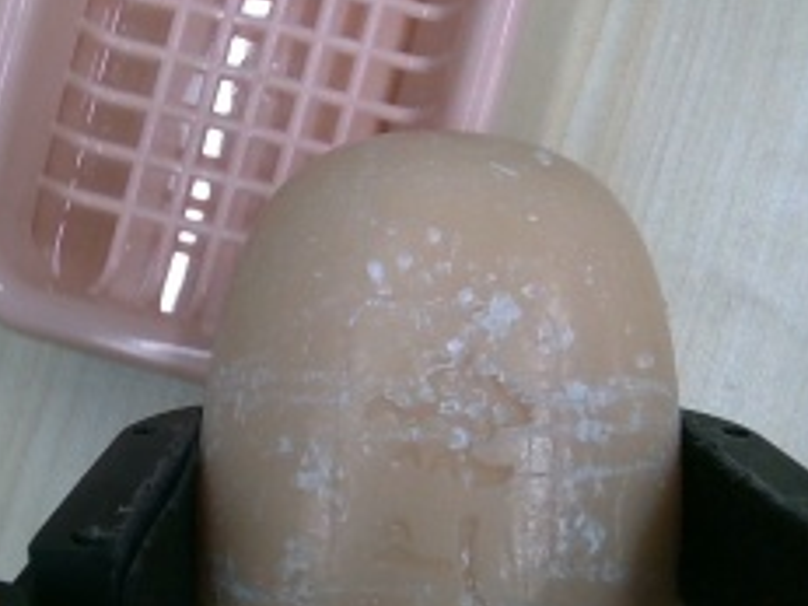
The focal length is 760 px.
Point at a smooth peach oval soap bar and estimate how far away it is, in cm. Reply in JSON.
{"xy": [438, 467], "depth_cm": 7.5}
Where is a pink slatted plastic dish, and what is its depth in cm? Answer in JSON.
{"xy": [155, 103], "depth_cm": 14.6}
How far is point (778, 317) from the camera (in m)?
0.153
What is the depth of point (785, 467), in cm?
8.1
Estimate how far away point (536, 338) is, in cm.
7.6
